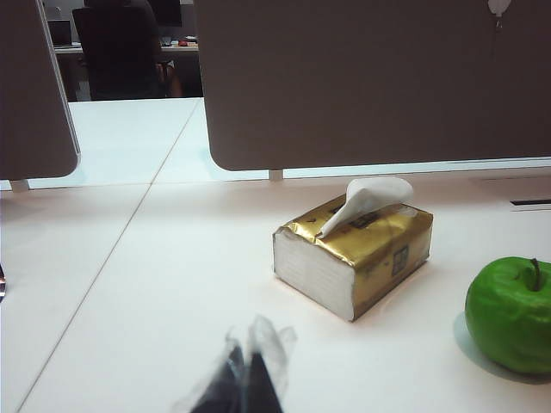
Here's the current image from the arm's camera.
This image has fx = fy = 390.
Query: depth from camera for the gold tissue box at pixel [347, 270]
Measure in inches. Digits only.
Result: 12.7
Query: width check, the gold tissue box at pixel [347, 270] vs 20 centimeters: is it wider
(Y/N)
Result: N.
